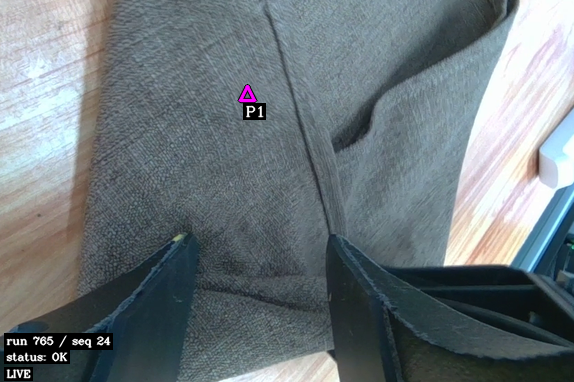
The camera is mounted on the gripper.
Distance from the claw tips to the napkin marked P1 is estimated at 55 mm.
